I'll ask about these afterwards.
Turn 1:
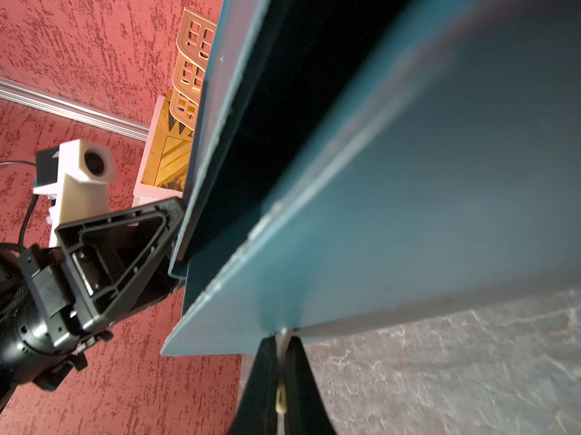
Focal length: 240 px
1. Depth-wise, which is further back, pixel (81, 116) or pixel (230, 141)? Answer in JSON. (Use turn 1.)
{"estimate": "pixel (81, 116)"}
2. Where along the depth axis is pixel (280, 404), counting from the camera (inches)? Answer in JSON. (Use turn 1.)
{"estimate_in": 2.8}
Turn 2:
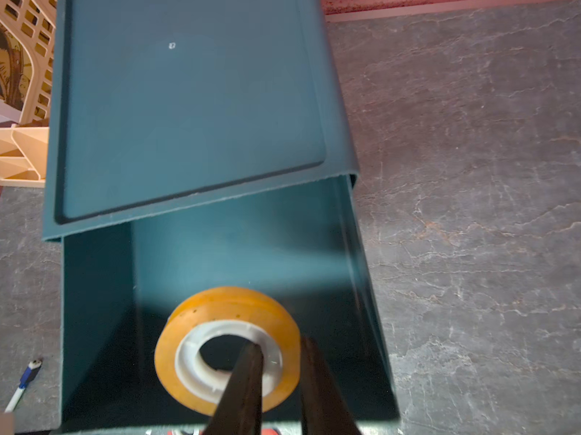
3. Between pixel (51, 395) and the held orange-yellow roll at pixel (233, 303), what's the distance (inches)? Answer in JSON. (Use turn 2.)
{"estimate_in": 19.5}
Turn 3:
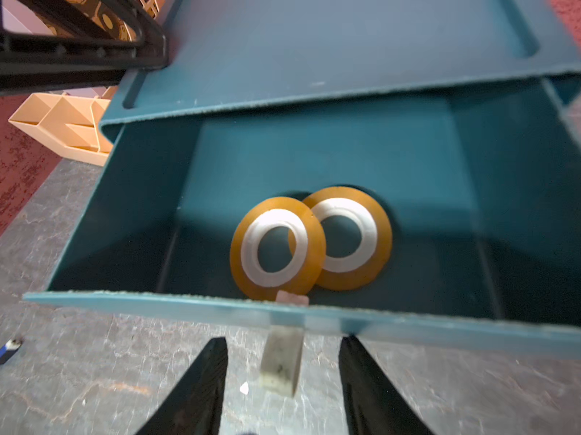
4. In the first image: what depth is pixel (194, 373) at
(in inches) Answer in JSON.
{"estimate_in": 24.1}
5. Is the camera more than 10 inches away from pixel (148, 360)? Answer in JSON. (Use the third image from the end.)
{"estimate": true}
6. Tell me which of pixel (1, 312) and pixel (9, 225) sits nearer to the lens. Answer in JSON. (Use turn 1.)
{"estimate": "pixel (1, 312)"}
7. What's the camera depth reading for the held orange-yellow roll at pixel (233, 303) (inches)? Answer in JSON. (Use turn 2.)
{"estimate_in": 3.6}
